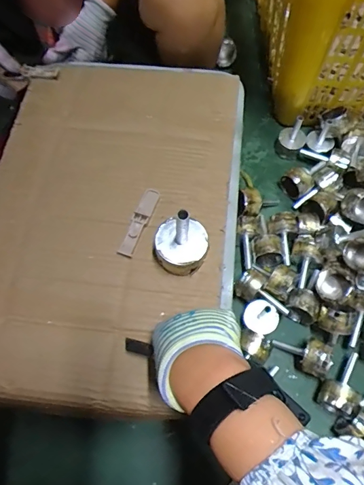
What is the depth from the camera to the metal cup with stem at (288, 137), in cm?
87.9
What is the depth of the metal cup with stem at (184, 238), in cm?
43.6
